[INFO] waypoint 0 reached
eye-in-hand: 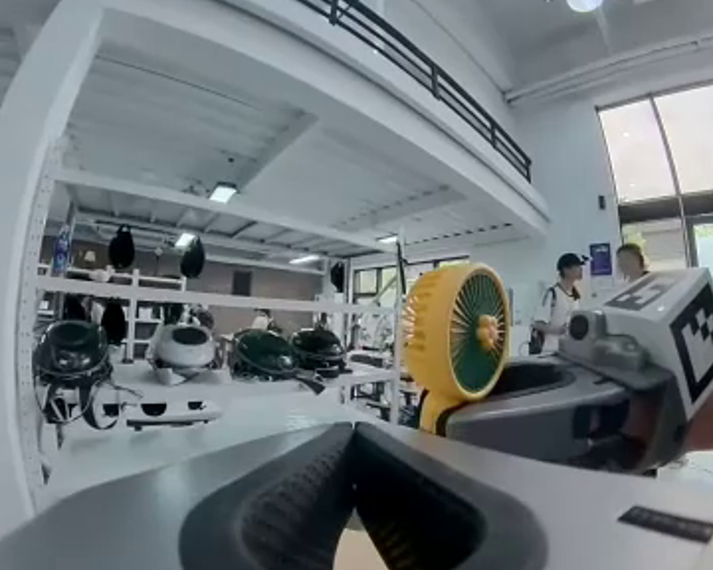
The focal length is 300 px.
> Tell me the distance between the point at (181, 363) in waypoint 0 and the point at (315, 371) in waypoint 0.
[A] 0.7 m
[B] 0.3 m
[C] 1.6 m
[A] 0.7 m
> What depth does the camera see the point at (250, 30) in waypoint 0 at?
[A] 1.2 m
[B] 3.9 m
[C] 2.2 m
[A] 1.2 m
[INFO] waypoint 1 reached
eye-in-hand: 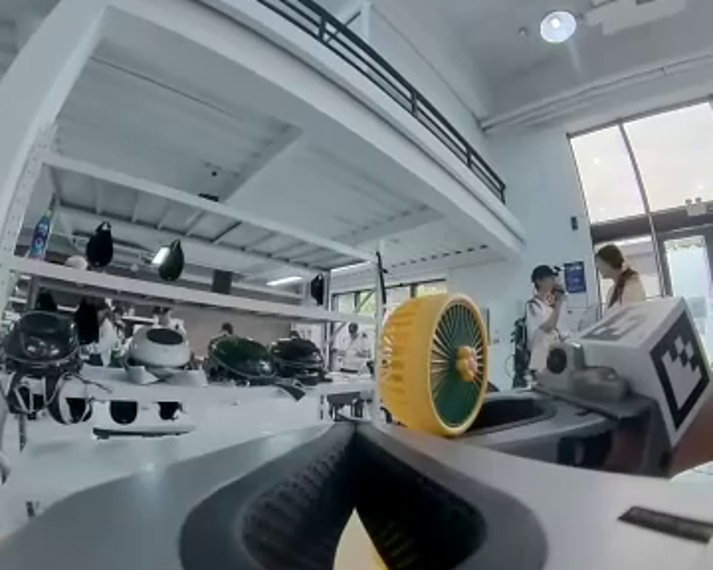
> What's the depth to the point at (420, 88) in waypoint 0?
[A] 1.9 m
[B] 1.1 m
[A] 1.9 m
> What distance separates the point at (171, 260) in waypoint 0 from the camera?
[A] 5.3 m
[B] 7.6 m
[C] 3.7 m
[A] 5.3 m
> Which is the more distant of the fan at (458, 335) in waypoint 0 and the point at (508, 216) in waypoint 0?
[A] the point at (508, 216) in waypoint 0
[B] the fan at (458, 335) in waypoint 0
[A] the point at (508, 216) in waypoint 0
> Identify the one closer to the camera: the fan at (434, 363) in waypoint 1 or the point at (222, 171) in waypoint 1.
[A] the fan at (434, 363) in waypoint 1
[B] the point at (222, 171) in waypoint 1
[A] the fan at (434, 363) in waypoint 1
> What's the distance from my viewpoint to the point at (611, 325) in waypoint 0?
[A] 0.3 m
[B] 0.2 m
[B] 0.2 m
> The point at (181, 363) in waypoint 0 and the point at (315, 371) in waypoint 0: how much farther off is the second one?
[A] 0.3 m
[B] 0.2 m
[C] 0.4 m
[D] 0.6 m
[C] 0.4 m
